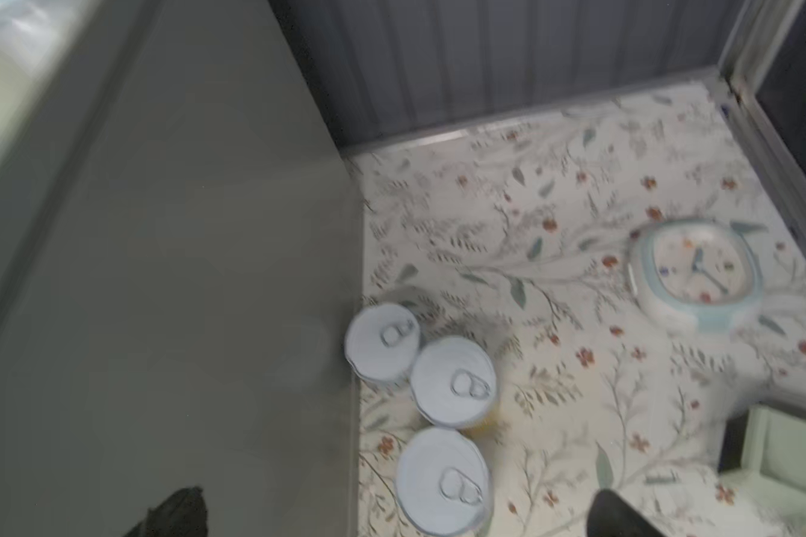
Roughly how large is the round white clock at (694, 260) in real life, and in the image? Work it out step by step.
Real size ≈ 10.5 cm
Edges: (693, 219), (696, 331)
Apparent size = √((696 - 693)² + (331 - 219)²) = 112 px
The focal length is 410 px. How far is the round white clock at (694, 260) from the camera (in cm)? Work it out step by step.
Distance = focal length × real size / apparent size = 410 × 10.5 / 112 = 38.4 cm
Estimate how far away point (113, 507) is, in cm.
15.0
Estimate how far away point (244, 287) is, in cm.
25.3
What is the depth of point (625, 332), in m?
0.390
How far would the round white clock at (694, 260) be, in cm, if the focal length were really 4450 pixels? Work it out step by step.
Distance = focal length × real size / apparent size = 4450 × 10.5 / 112 = 417.2 cm
